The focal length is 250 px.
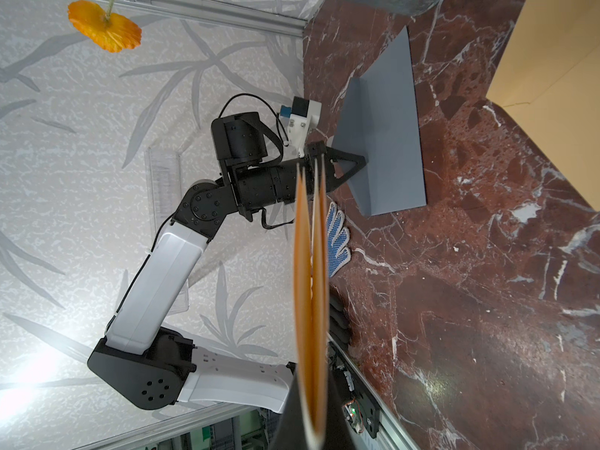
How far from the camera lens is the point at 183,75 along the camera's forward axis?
63.2 centimetres

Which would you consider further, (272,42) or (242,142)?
(272,42)

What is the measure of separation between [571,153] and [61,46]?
2.780 ft

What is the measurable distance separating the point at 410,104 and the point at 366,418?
20.15 inches

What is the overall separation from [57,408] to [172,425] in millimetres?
279

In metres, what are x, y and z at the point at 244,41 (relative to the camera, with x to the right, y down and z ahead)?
(-0.141, -0.439, 0.660)

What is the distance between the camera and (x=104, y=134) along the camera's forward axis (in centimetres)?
60.1

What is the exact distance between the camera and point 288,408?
0.230 ft

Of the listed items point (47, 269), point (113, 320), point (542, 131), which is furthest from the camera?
point (47, 269)

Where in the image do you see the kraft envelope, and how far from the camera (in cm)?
(589, 98), 17.1 cm

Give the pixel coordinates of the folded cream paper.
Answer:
[312,291]

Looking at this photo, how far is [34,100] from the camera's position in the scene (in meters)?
0.553

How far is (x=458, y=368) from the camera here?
290mm

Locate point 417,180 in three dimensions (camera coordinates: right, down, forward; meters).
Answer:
(0.155, -0.054, 0.326)

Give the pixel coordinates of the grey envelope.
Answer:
(387,135)

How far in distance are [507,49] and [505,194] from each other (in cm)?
11.2

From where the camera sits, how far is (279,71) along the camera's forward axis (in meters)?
0.700

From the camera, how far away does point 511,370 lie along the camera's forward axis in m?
0.234

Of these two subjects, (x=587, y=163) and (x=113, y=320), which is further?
(x=113, y=320)

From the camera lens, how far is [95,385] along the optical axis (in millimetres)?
679
